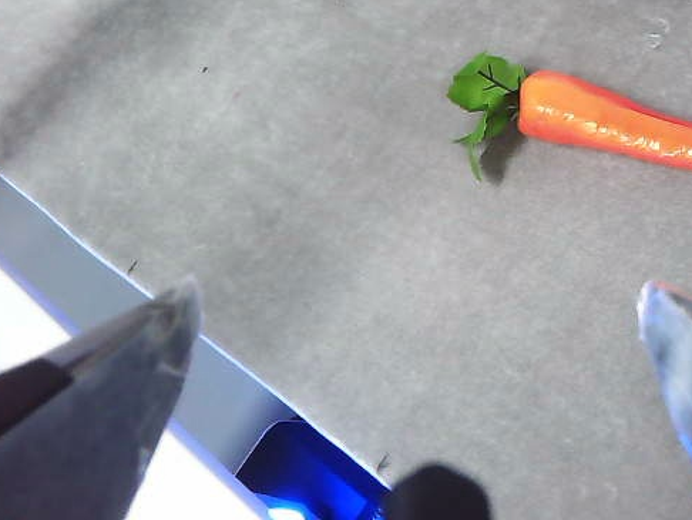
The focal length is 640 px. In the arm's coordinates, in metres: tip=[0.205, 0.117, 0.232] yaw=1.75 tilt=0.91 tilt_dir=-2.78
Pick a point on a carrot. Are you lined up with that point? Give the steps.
Carrot: pixel (642, 130)
Where the gripper would land if lowered vertically: (520, 442)
Gap right in the picture ≈ 0.081 m
Gap up in the picture ≈ 0.154 m
Picture right, in the arm's axes = (cos(yaw), sin(yaw)) = (cos(1.75), sin(1.75)) = (-0.178, 0.984)
Picture up, in the arm's axes = (-sin(yaw), cos(yaw)) = (-0.984, -0.178)
Move = gap right × picture right + gap up × picture up = 0.081 × (-0.178, 0.984) + 0.154 × (-0.984, -0.178) = (-0.166, 0.052) m
Goal = tip + move = (0.205, 0.117) + (-0.166, 0.052) = (0.039, 0.169) m
Distance to move = √((-0.166)² + 0.052²) = 0.174 m
Lined up (within 0.02 m)? 0.174 ≥ 0.02, so no
